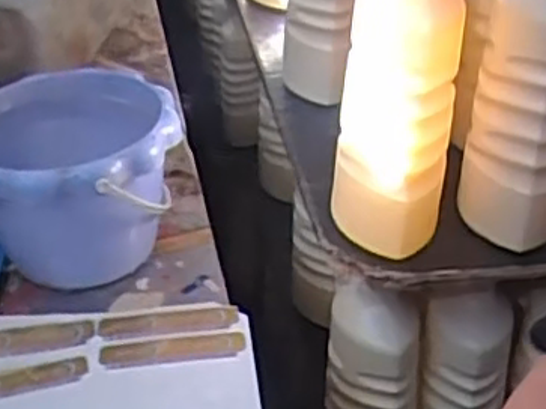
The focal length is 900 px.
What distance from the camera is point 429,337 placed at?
28.04 inches

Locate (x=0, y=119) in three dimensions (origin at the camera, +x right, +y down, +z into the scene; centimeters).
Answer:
(-19.0, -5.9, 63.2)

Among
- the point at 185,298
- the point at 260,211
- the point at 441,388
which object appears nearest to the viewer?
the point at 185,298

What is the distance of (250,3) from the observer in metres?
1.024

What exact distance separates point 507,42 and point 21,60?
1.396 ft

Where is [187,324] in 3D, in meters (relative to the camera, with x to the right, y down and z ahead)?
(-0.057, 0.080, 0.600)

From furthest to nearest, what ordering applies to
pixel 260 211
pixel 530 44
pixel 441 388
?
pixel 260 211 > pixel 441 388 > pixel 530 44

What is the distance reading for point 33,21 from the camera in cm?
73.3

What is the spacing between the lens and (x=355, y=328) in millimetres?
702

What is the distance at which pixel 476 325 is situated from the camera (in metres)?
0.683

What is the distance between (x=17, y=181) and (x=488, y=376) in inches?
15.03

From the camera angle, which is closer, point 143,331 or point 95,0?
point 143,331

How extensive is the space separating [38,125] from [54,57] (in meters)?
0.199

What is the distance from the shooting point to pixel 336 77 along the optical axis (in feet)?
2.640

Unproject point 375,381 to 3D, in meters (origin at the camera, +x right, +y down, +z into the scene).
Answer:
(0.081, 0.139, 0.708)

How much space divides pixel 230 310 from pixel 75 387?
0.113 meters

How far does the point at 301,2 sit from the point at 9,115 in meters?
0.267

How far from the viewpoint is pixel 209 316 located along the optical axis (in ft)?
1.991

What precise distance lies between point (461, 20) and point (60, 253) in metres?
0.314

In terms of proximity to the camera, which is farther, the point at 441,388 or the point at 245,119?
the point at 245,119

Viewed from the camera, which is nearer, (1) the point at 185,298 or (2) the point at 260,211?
(1) the point at 185,298

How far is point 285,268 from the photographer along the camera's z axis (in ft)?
4.246

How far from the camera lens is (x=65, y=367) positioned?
0.574 meters
